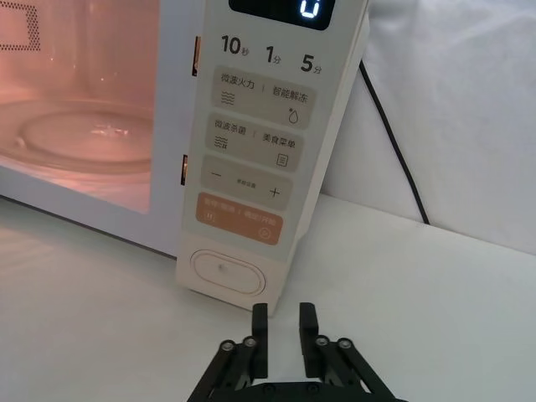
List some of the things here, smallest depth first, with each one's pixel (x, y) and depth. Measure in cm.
glass turntable plate: [89, 136], 38.4 cm
black power cord: [383, 117], 45.1 cm
white microwave oven: [97, 96], 54.1 cm

